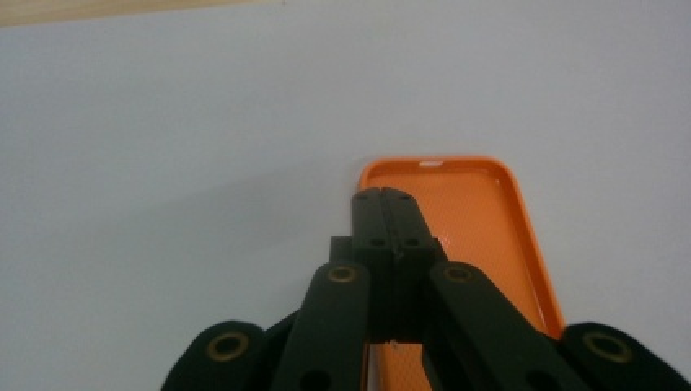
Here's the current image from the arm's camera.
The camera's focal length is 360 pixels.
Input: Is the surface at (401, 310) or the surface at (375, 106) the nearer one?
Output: the surface at (401, 310)
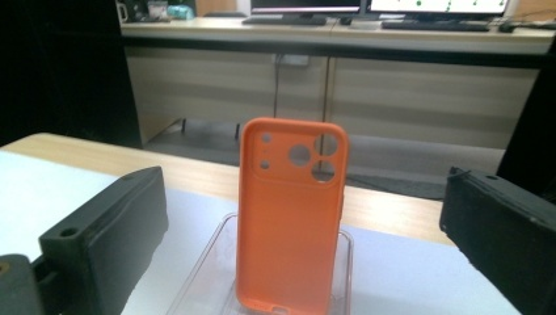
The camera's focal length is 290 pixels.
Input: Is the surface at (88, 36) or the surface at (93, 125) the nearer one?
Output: the surface at (88, 36)
